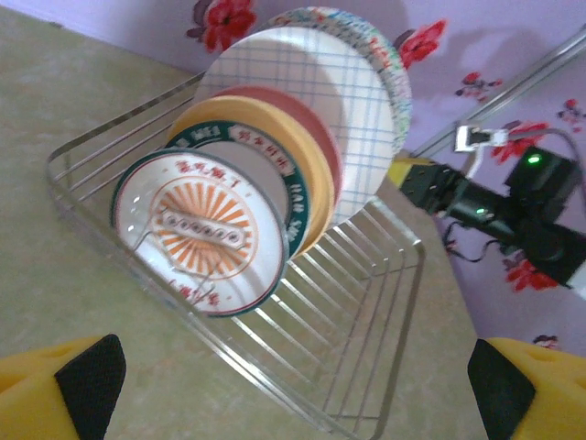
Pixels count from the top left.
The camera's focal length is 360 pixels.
How far does the small white sunburst plate at (x=214, y=242) sit to either side of the jaws (metres)? Reply in plain English.
For the small white sunburst plate at (x=214, y=242): 0.084 meters left.
Give the lateral move that would center the gripper on the pink plate at (x=277, y=98). Use metres. Reply in plain English.
0.022 meters left, approximately.
How much reach is still needed along the approach axis to get level with the pink plate at (x=277, y=98) (metres)? Reply in plain English.
0.306 meters from the fingertips.
how far is the small white sunburst plate at (x=214, y=242) in front of gripper along the direction its pointing
Use metres. Reply in plain English.
Still 0.233 meters.
